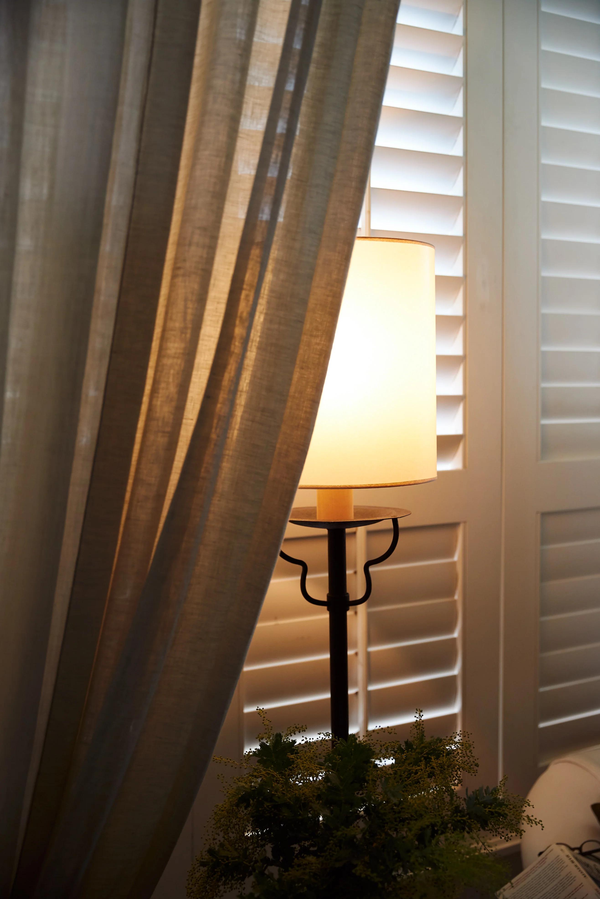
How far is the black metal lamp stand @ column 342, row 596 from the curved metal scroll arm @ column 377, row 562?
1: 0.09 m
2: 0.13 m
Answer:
1: 0.09 m
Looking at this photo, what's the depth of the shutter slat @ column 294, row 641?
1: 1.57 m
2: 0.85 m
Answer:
1: 1.57 m
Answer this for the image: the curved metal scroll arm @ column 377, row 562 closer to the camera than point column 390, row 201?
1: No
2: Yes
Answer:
2: Yes
